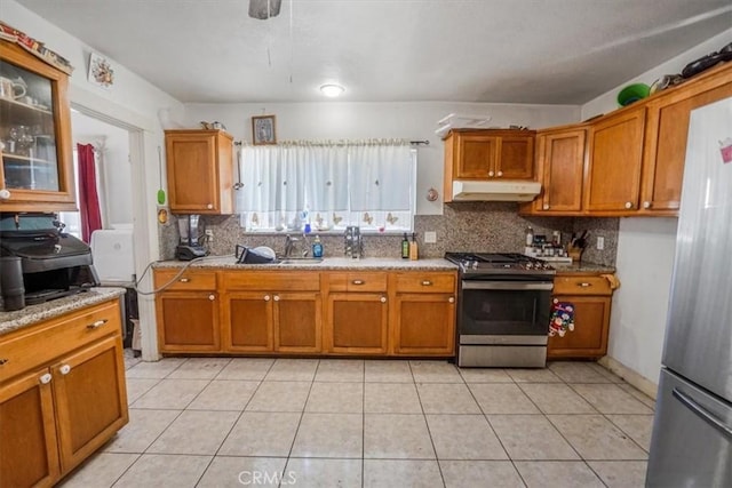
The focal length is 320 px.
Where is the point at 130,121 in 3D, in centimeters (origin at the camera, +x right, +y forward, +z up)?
(-190, 257, 99)

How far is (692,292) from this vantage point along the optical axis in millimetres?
1215

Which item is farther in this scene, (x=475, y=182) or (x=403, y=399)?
(x=475, y=182)

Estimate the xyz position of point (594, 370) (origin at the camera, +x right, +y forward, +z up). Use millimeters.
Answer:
(1983, 2766, -1104)

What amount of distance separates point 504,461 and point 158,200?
3342 millimetres

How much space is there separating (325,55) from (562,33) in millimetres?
1561

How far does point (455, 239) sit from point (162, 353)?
3054 millimetres

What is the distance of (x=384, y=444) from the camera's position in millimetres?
1874

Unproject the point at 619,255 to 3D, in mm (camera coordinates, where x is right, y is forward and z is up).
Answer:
(2196, 2758, -99)

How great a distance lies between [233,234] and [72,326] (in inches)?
74.3

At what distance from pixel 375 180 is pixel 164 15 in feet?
6.62

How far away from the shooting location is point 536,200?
303 centimetres

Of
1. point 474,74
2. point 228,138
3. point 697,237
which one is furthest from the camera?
point 228,138

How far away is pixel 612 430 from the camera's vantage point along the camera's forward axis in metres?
2.01

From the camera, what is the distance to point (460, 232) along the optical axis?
132 inches

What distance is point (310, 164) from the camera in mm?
3275

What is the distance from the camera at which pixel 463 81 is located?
2.76 metres

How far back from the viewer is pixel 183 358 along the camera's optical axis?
2.98 m

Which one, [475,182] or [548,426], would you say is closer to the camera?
[548,426]

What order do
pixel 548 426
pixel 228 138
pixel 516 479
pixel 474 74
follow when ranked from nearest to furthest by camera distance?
pixel 516 479, pixel 548 426, pixel 474 74, pixel 228 138

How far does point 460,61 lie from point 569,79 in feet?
3.45

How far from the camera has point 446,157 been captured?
3.22 meters

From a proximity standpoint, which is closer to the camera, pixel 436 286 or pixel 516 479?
pixel 516 479
